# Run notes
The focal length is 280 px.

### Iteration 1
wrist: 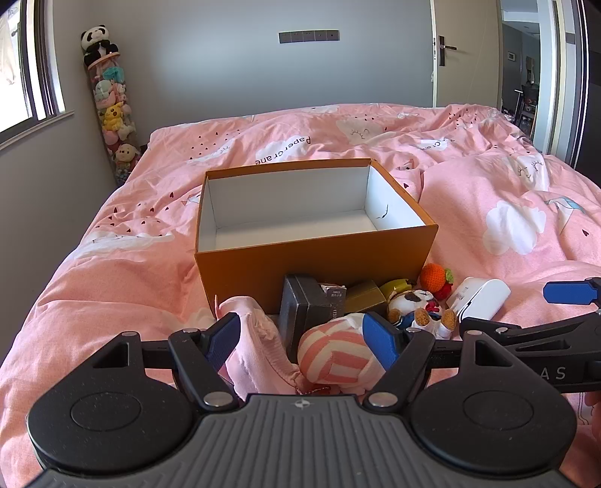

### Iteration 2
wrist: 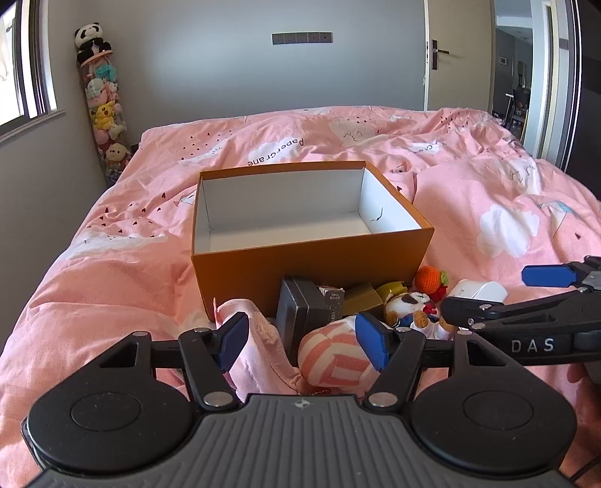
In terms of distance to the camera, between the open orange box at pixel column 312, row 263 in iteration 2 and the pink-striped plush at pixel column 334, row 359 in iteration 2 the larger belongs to the open orange box.

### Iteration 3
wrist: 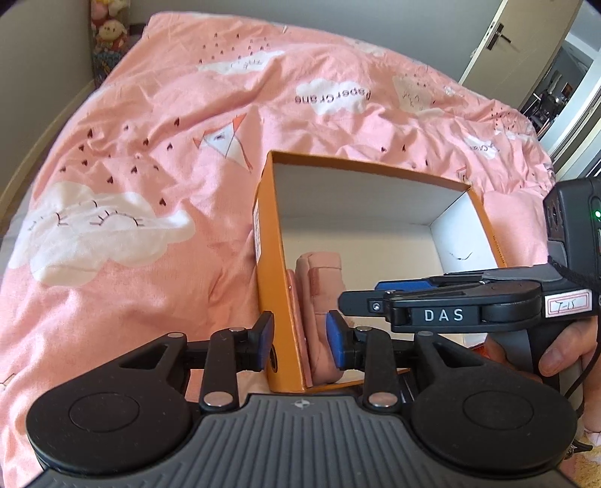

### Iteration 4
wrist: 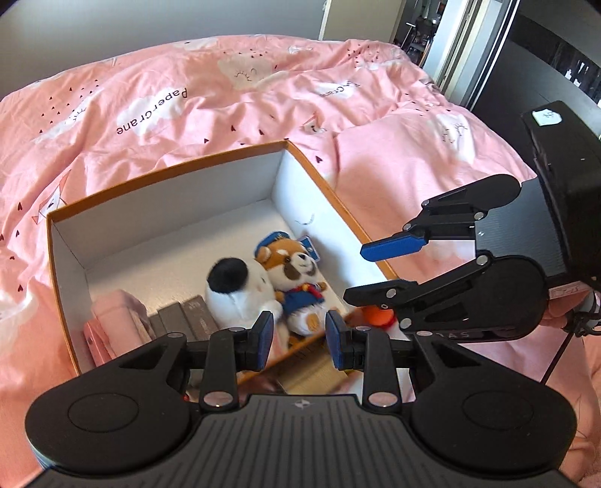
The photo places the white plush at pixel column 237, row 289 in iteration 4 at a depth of 24.2cm.
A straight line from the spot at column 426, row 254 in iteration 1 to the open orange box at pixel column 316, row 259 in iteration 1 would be 15.8cm long.
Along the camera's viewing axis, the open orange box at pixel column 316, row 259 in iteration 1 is 30.8cm out.
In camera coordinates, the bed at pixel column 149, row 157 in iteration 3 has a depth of 35.8cm.
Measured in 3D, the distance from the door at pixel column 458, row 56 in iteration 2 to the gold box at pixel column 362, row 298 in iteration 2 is 235.3cm.
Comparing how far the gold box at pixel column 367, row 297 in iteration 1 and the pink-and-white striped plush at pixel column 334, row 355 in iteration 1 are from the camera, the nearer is the pink-and-white striped plush.
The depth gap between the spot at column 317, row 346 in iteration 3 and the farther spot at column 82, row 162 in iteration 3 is 7.8cm.
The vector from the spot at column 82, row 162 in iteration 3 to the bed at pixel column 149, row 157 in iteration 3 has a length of 10.9cm.
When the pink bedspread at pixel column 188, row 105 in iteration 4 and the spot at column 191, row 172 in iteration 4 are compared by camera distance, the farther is the pink bedspread at pixel column 188, row 105 in iteration 4.
